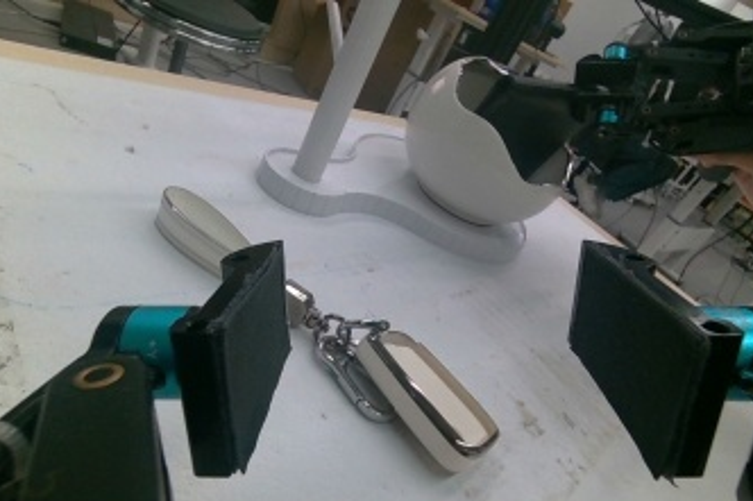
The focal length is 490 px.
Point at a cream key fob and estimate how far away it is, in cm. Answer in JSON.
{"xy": [450, 422], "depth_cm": 19.2}
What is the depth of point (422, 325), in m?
0.272
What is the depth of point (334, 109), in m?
0.293
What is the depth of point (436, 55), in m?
2.231
